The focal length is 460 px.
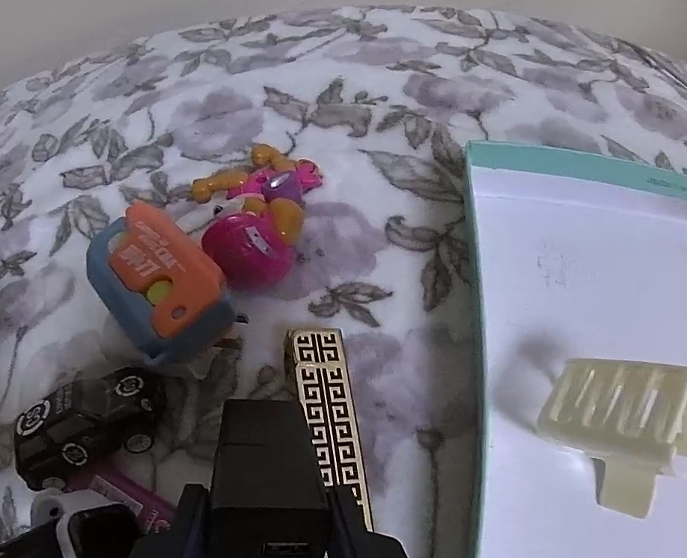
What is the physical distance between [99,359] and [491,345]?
0.173m

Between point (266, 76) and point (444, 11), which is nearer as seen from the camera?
point (266, 76)

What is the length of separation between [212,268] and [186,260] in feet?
0.034

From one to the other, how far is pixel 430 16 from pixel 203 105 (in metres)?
0.209

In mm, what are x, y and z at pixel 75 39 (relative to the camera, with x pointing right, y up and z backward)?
(-281, 295, -413)

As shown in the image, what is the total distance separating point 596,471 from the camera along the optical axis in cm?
14.2

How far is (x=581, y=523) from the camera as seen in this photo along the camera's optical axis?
13.2 centimetres

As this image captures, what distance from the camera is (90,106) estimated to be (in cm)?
33.6

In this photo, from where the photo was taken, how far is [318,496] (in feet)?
0.325

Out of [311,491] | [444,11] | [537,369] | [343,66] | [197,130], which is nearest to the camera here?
[311,491]

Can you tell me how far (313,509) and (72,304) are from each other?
184 mm

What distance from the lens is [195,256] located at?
0.522 ft

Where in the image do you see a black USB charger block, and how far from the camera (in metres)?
[266,500], 0.095 metres

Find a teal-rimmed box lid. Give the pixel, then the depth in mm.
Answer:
(479, 313), 156 mm

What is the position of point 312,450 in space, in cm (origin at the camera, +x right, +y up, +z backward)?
(-0.7, -4.5, -11.4)

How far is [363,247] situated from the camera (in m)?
0.211

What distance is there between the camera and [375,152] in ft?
0.805

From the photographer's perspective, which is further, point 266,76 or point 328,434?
point 266,76

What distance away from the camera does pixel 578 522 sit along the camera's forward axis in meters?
0.133
